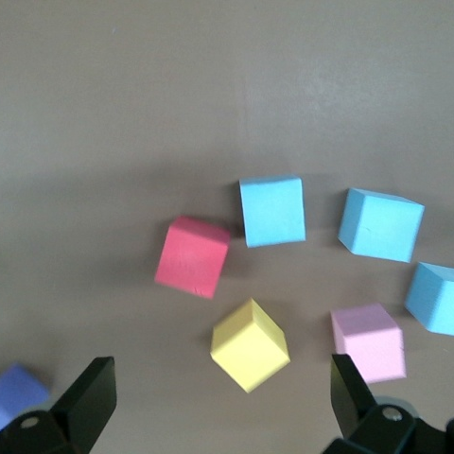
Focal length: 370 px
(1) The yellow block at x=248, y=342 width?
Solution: approx. 77mm
